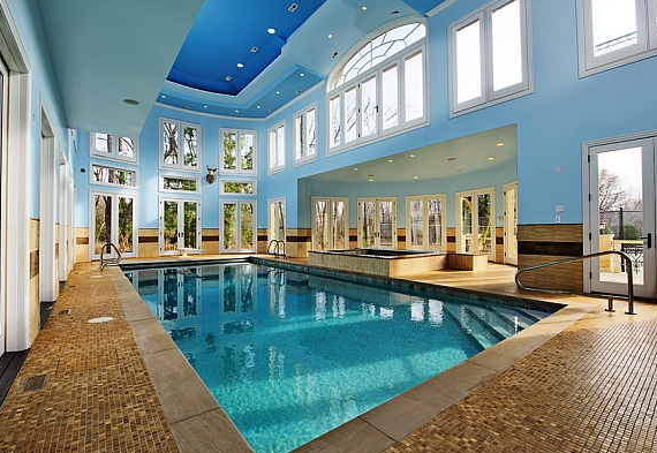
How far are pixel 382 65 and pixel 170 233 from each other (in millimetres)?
9119

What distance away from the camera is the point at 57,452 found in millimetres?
1399

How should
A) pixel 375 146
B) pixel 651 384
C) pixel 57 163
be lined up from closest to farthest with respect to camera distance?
1. pixel 651 384
2. pixel 57 163
3. pixel 375 146

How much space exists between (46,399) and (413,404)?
2.02 meters

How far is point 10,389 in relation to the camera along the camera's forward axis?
196 centimetres

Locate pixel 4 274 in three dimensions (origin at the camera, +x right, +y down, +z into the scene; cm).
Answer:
(-234, 35, 243)

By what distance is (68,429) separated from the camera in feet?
5.15

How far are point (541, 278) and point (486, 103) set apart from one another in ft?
10.5

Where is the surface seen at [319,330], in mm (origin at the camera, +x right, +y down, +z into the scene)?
(-106, 1259, 4114)

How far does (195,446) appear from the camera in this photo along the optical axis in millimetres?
1444

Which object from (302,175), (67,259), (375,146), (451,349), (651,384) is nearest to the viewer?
(651,384)

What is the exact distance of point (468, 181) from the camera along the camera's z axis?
11.1 m

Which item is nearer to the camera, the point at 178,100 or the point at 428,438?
the point at 428,438

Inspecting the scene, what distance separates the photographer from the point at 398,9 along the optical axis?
25.4ft

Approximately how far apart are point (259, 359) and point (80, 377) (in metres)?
1.44

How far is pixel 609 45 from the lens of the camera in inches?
191

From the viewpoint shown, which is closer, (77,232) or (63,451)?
(63,451)

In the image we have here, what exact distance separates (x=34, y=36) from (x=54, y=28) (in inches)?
19.5

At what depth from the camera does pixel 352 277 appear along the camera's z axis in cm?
761

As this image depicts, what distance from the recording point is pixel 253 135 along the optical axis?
45.0 ft

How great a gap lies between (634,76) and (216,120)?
40.3 ft

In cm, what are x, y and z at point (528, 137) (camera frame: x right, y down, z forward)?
(332, -147, 568)

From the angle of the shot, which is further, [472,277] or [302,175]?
[302,175]
